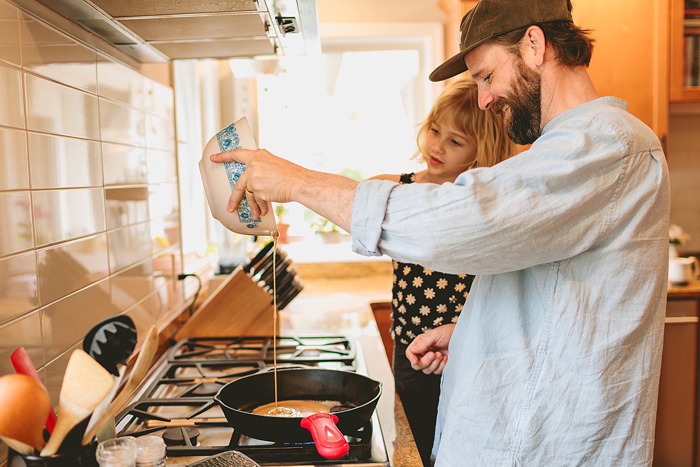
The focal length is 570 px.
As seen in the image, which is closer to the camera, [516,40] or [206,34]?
[516,40]

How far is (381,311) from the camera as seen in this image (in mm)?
2288

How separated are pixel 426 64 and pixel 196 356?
2176 mm

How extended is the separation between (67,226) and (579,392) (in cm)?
91

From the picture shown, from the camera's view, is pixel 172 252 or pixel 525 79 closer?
pixel 525 79

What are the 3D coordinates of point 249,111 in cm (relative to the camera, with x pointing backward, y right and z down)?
(-297, -52, -64)

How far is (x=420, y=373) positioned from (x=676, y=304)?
131cm

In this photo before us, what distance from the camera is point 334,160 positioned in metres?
3.19

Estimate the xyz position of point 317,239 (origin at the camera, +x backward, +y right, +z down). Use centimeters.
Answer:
(-325, -19, 3)

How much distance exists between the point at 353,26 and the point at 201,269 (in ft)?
5.06

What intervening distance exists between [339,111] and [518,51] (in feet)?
7.73

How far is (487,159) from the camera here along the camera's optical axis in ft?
4.78

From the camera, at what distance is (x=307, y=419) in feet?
2.86

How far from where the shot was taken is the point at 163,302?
5.50 ft

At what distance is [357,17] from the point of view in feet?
9.86

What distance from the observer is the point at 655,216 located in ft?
2.51

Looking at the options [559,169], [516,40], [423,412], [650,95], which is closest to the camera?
[559,169]

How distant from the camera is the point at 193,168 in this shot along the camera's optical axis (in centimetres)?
255

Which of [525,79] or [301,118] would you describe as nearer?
[525,79]

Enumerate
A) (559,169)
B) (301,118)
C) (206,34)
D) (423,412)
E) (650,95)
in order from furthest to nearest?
(301,118) > (650,95) > (423,412) > (206,34) > (559,169)

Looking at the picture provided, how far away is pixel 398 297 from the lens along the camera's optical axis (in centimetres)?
162

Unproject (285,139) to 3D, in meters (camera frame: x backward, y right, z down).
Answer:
(-3.13, -0.36, -0.52)

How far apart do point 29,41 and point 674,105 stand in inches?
105
